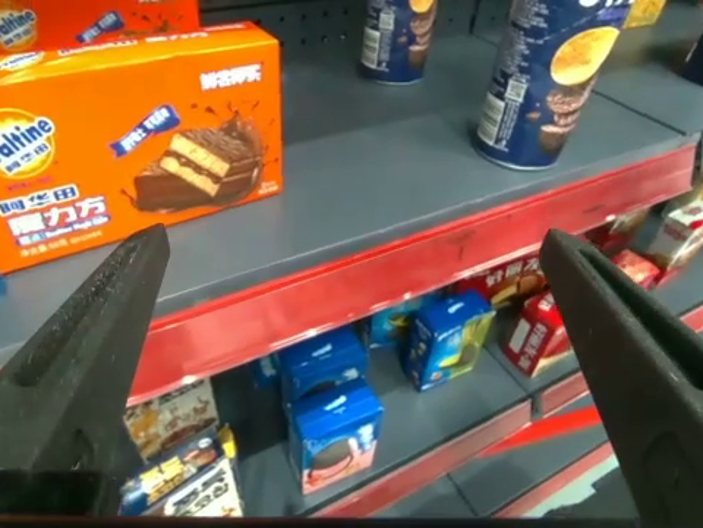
For this image, determine the depth of the surface at [670, 184].
[A] 23cm [B] 44cm [C] 12cm [D] 6cm
B
how much farther is the surface at [412, 162] compared to the surface at [255, 236]
[A] 23cm [B] 8cm [C] 39cm [D] 14cm
B
Find the depth of the surface at [409, 201].
[A] 33cm [B] 56cm
A
Which of the surface at [97, 79] and the surface at [346, 420] is at the front, depth-wise?
[A] the surface at [97, 79] [B] the surface at [346, 420]
A
The surface at [571, 211]: less than 90cm from camera?
[A] No [B] Yes
B
Measure how far the surface at [255, 236] and the surface at [346, 420] are from each other.
[A] 15cm [B] 28cm
B
What's the spatial distance between the surface at [571, 211] and the surface at [97, 79]?
[A] 34cm [B] 51cm [C] 23cm
A
